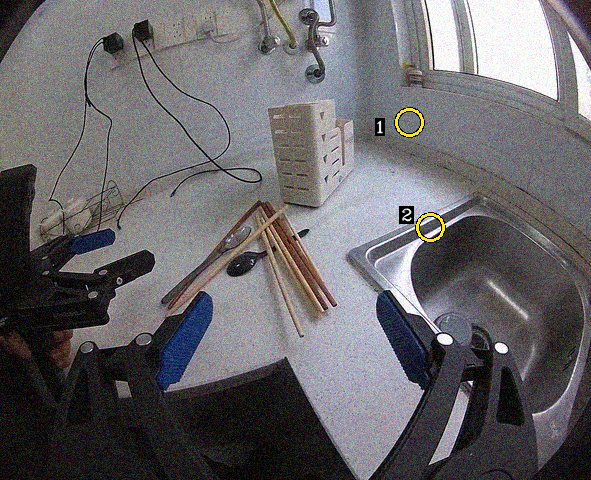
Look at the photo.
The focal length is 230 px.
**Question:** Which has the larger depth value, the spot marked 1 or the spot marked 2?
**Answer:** spot marked 1

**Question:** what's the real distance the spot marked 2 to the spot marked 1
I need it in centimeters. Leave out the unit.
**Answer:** 44.7

